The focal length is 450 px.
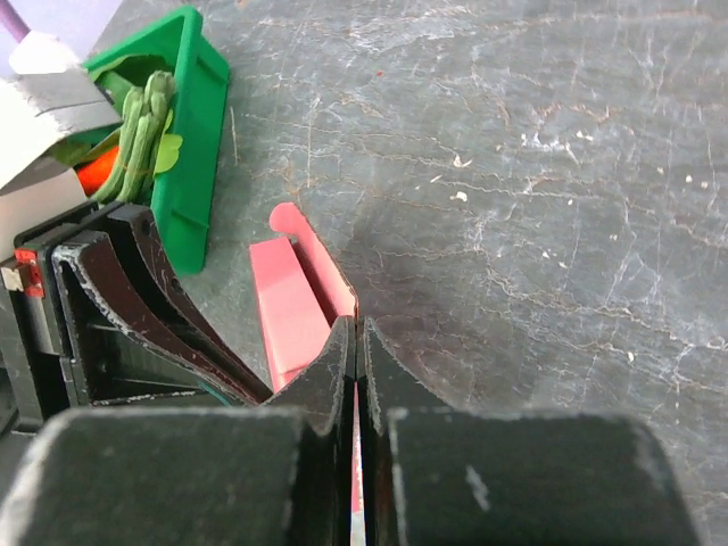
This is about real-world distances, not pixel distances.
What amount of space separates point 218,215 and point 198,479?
373 mm

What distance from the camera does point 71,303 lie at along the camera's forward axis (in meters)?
0.17

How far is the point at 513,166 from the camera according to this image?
10.60 inches

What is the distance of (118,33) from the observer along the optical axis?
578 millimetres

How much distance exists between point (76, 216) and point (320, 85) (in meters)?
0.24

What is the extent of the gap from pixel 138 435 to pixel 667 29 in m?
0.33

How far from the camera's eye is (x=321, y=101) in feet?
1.19

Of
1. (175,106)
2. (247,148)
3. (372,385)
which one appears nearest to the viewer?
(372,385)

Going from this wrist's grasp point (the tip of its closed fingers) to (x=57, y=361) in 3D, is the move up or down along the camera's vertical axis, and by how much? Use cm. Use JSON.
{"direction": "down", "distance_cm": 2.0}

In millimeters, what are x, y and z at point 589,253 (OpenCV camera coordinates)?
(121, -11, 235)

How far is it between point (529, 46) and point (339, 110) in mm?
143

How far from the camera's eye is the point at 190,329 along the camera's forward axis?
217 millimetres

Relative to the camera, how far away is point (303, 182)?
0.35 m

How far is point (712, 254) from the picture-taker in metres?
0.21

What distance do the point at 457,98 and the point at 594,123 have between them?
90 millimetres

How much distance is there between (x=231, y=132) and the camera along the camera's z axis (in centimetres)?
40.7

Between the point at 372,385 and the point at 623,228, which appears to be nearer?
the point at 372,385

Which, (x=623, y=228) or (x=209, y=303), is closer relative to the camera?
(x=623, y=228)

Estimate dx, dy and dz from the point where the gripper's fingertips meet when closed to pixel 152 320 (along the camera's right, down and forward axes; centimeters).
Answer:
(-9.0, 0.2, 4.6)

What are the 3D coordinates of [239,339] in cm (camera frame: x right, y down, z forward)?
(-9.1, 4.9, 33.0)

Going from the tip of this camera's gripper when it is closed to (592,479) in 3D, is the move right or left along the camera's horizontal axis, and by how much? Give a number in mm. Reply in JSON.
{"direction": "right", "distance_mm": 18}

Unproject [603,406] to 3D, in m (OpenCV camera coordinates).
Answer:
(0.116, 0.064, 0.212)

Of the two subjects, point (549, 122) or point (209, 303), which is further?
point (209, 303)

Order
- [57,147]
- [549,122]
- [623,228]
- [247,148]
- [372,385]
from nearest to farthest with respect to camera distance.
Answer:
[372,385], [57,147], [623,228], [549,122], [247,148]

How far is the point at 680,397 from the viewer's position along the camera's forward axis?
20.0 centimetres

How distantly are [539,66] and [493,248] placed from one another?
12.4cm

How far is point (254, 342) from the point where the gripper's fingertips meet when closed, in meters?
0.19
